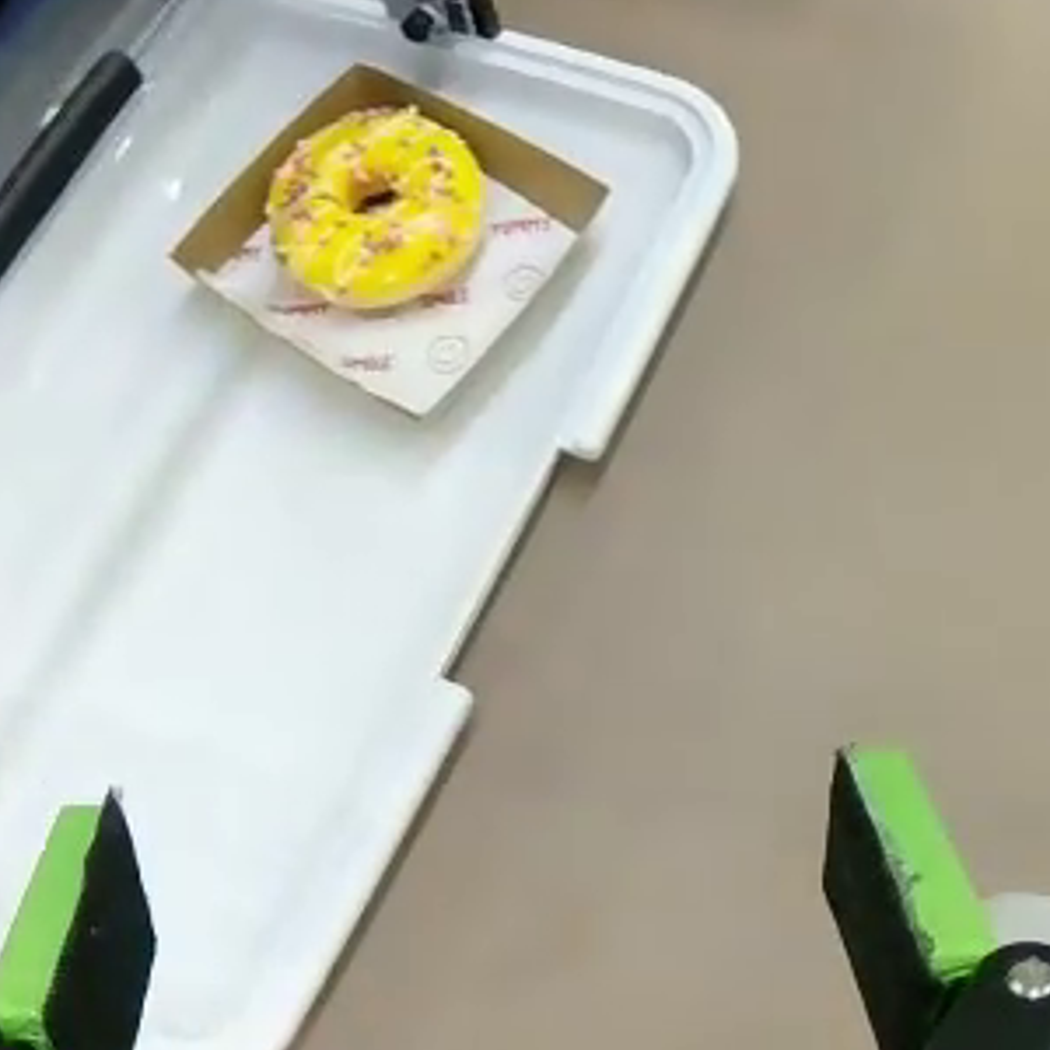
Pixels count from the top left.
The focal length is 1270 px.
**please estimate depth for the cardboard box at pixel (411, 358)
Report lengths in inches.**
20.2 inches

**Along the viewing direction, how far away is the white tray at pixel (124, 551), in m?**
0.504 meters

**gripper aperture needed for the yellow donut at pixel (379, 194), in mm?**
91 millimeters

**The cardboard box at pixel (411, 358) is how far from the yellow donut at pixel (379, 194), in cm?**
8.0 centimeters

